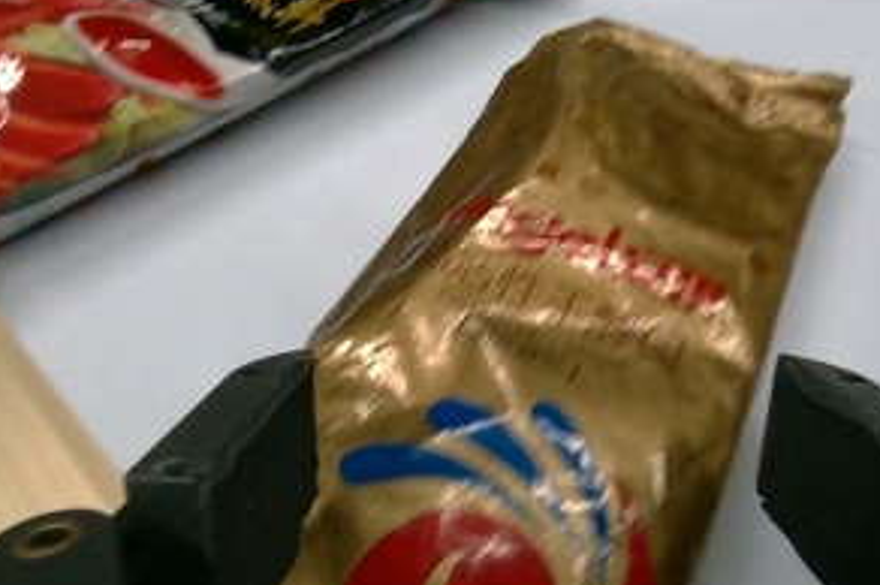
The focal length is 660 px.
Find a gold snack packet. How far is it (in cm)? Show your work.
Pixel: (540, 342)
Edge pixels: (330, 315), (730, 450)
Size in pixels = √((730 − 330)² + (450 − 315)²) = 422 px
Actual size ≈ 8.2 cm
Distance = focal length × actual size ÷ size in pixels = 660 × 8.2 ÷ 422 = 12.8 cm
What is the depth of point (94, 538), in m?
0.062
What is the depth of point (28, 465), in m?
0.141
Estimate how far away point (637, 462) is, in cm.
11.3
